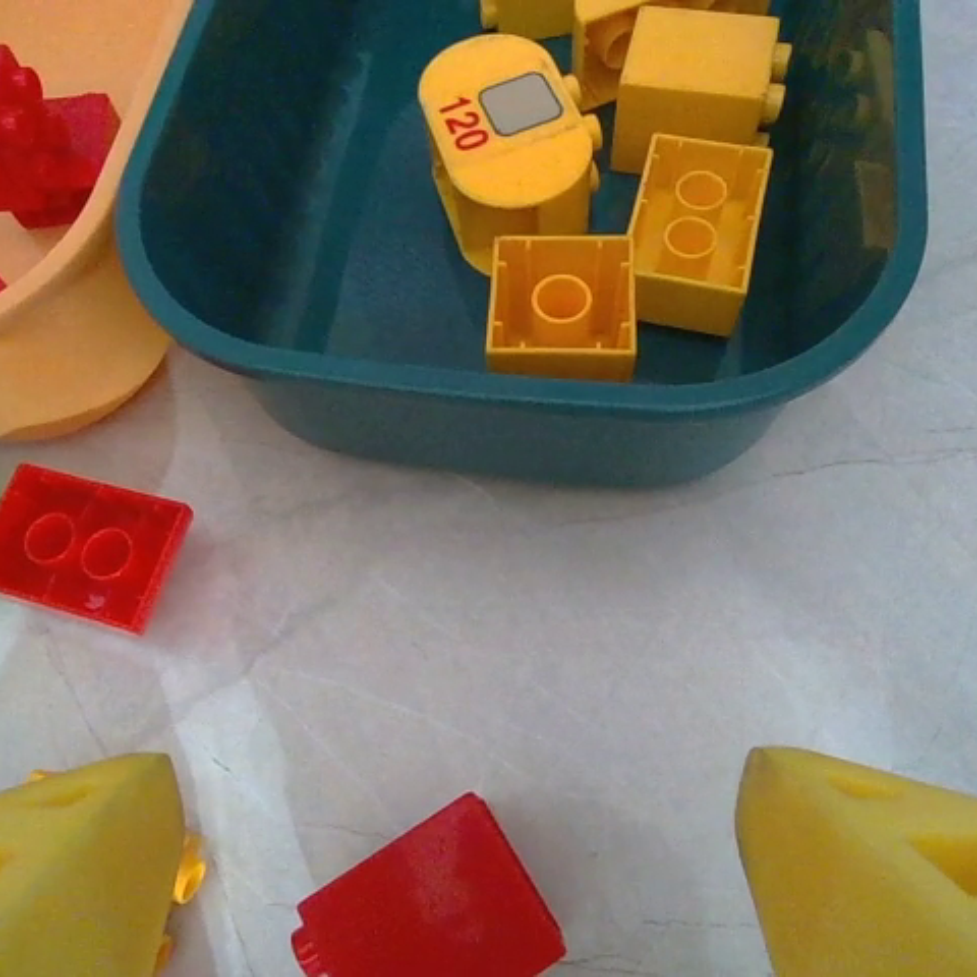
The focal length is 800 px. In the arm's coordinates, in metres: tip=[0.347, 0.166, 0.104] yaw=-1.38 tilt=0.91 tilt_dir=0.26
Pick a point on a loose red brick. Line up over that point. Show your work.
Loose red brick: at (424, 921)
Going straight down, the gripper lands at: (486, 823)
Offset right in the picture ≈ -0.011 m
Offset up in the picture ≈ -0.016 m
Picture right, in the arm's axes = (cos(yaw), sin(yaw)) = (cos(-1.38), sin(-1.38)) = (0.190, -0.982)
Picture up, in the arm's axes = (-sin(yaw), cos(yaw)) = (0.982, 0.190)
Move = offset right · picture right + offset up · picture up = -0.011 · (0.190, -0.982) + (-0.016) · (0.982, 0.190) = (-0.018, 0.008) m
Goal = tip + move = (0.347, 0.166) + (-0.018, 0.008) = (0.329, 0.174) m
Length of the move = √((-0.018)² + 0.008²) = 0.01970 m
Lined up already (within 0.02 m)? 0.01970 < 0.02, so yes
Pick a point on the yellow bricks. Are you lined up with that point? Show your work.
Yellow bricks: at (560, 306)
Going straight down, the gripper lands at: (486, 823)
Offset right in the picture ≈ 0.021 m
Offset up in the picture ≈ 0.108 m
Picture right, in the arm's axes = (cos(yaw), sin(yaw)) = (cos(-1.38), sin(-1.38)) = (0.190, -0.982)
Picture up, in the arm's axes = (-sin(yaw), cos(yaw)) = (0.982, 0.190)
Move = offset right · picture right + offset up · picture up = 0.021 · (0.190, -0.982) + 0.108 · (0.982, 0.190) = (0.110, 0.000) m
Goal = tip + move = (0.347, 0.166) + (0.110, 0.000) = (0.457, 0.166) m
Length of the move = √(0.110² + 0.000²) = 0.110 m
Lined up (within 0.02 m)? 0.110 ≥ 0.02, so no
